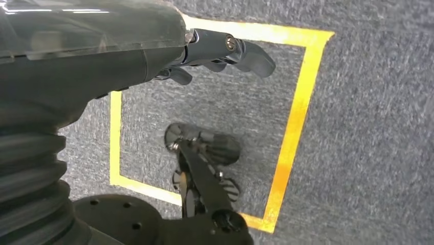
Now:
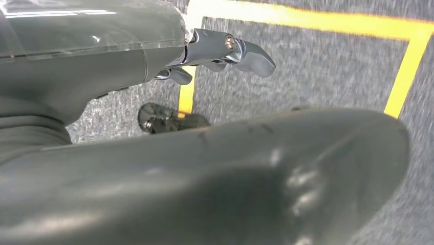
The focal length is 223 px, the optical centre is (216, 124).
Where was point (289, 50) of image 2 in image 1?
hidden
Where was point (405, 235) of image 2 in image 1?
out of view
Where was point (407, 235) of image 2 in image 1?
out of view
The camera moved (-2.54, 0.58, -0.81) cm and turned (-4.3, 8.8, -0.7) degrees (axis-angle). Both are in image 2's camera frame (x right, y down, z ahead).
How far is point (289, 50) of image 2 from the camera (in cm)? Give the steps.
Same point in image 1: hidden, so can't triangulate
Depth by eye ~ 56.1 cm
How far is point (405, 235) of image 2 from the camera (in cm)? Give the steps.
Same point in image 1: out of view, so can't triangulate
Depth by eye ~ 73.2 cm
